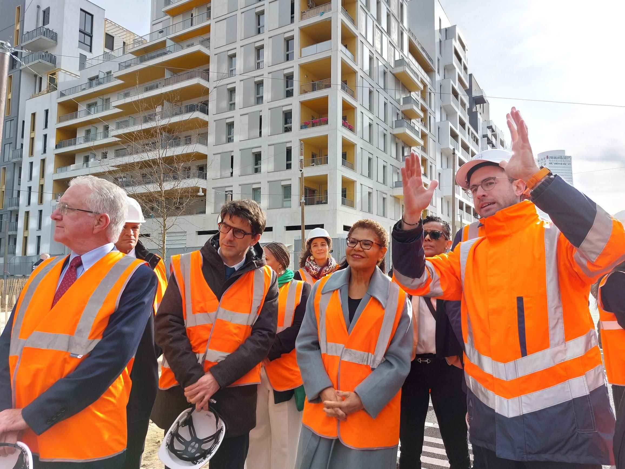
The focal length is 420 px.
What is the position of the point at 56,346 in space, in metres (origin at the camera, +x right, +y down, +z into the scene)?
(-1.25, 0.55, 2.07)

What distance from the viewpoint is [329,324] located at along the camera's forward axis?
281cm

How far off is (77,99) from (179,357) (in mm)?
45330

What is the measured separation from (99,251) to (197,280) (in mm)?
757

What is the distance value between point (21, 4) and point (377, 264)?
57328 mm

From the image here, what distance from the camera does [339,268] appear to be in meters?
3.86

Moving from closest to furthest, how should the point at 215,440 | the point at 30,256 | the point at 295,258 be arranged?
the point at 215,440 < the point at 295,258 < the point at 30,256

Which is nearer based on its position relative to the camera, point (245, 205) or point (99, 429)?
point (99, 429)

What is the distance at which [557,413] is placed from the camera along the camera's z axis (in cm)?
187

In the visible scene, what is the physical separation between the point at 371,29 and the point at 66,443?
34.6m

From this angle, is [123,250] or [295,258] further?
[295,258]

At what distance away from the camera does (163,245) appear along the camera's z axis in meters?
12.8

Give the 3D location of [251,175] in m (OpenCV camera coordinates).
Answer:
(-4.34, -4.17, 30.27)

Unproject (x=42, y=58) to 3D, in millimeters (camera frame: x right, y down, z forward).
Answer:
(-26392, -17186, 41469)

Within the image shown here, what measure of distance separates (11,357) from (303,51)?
29768mm

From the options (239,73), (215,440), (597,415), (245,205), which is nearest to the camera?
(597,415)

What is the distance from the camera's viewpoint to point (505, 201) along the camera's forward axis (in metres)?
2.25

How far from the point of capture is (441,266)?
2.45 m

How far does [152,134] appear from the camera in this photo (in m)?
21.9

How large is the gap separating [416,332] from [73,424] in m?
2.52

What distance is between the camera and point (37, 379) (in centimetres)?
204

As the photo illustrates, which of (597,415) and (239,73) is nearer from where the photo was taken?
(597,415)

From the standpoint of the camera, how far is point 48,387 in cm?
205
